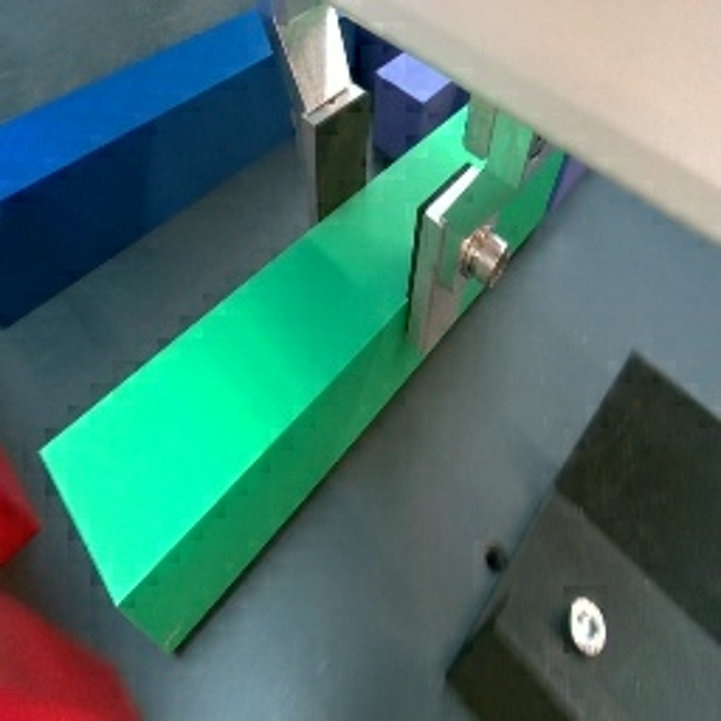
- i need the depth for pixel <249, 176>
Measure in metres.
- around 0.22 metres
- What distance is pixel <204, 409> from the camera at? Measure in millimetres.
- around 122 millimetres
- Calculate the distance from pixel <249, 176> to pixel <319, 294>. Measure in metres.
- around 0.10 metres
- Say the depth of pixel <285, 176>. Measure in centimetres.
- around 22 centimetres
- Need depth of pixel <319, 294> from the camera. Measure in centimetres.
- around 14 centimetres
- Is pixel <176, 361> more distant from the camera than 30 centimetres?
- nope
